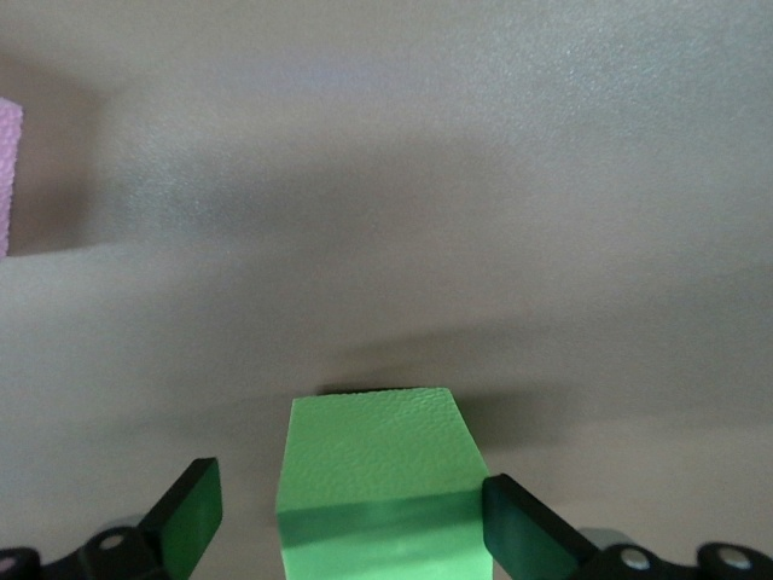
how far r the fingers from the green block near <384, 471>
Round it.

3 cm

